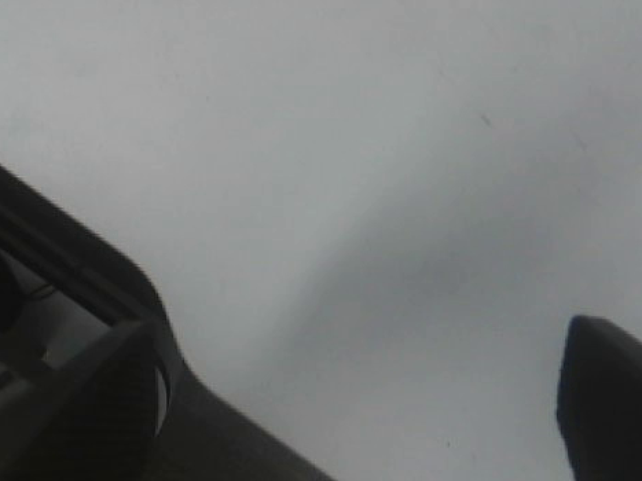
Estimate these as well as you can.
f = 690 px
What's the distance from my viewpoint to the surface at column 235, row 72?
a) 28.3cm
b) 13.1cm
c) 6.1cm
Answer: a)
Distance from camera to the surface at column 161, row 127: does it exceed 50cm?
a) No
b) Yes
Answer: a)
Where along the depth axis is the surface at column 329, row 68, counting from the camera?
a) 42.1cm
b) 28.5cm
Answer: b)
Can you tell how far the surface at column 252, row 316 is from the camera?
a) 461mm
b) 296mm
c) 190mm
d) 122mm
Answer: b)
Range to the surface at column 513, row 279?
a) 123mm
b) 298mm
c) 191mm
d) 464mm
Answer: b)
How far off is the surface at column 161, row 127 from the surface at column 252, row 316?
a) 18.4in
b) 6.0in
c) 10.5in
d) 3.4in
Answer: d)
